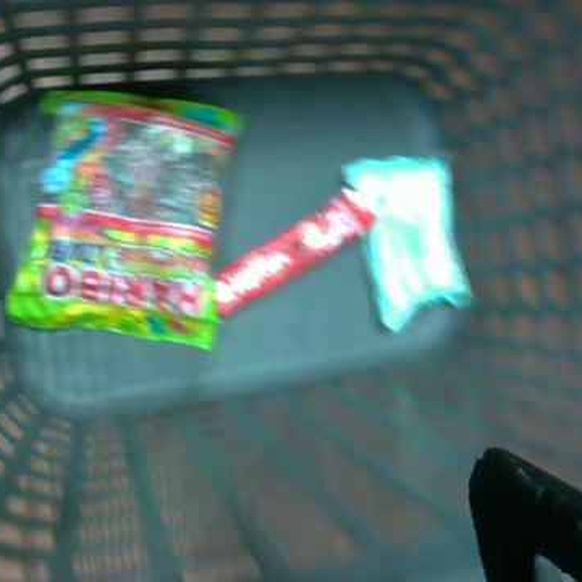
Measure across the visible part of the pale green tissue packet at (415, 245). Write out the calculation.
Real size ≈ 11.8 cm
Endpoints: (393, 157), (430, 303)
Apparent size = √((430 - 393)² + (303 - 157)²) = 151 px
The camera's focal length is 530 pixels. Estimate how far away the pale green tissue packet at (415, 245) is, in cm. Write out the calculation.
Depth = focal length × real size / apparent size = 530 × 11.8 / 151 = 41.4 cm
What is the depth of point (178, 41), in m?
0.319
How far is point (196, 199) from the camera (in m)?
0.356
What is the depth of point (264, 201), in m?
0.399
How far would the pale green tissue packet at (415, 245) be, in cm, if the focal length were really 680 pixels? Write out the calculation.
Depth = focal length × real size / apparent size = 680 × 11.8 / 151 = 53.1 cm
